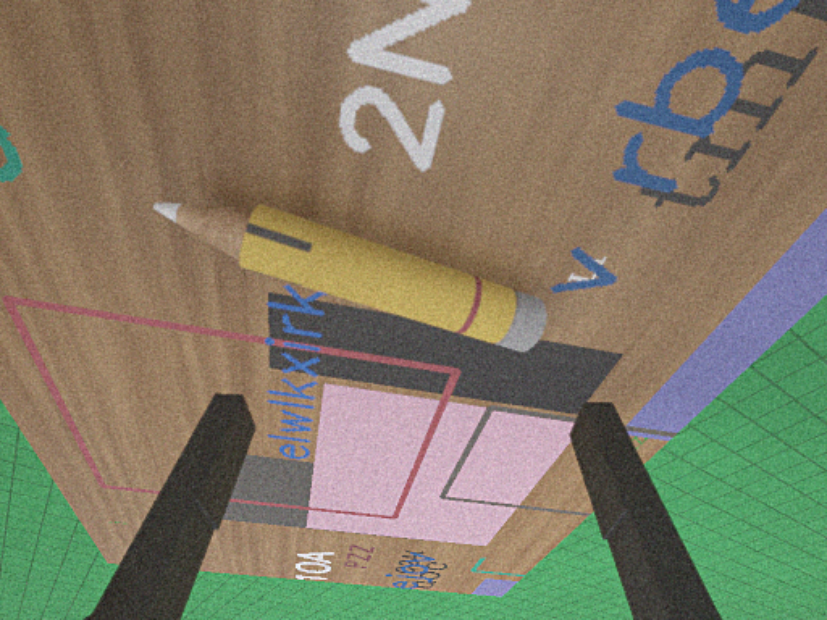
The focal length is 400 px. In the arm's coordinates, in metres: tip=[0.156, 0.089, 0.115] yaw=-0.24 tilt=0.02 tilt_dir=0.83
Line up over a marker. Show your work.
Marker: pixel (365, 272)
Going straight down, the gripper lands at: (413, 330)
Error right in the image ≈ -0.012 m
Error up in the image ≈ 0.031 m
Image right, in the arm's axes = (cos(yaw), sin(yaw)) = (cos(-0.24), sin(-0.24)) = (0.971, -0.238)
Image up, in the arm's axes = (-sin(yaw), cos(yaw)) = (0.238, 0.971)
Move = error right × image right + error up × image up = -0.012 × (0.971, -0.238) + 0.031 × (0.238, 0.971) = (-0.004, 0.033) m
Target = tip + move = (0.156, 0.089) + (-0.004, 0.033) = (0.152, 0.122) m
Length of the move = √((-0.004)² + 0.033²) = 0.033 m
Lined up before the move (within 0.02 m)? 0.033 ≥ 0.02, so no
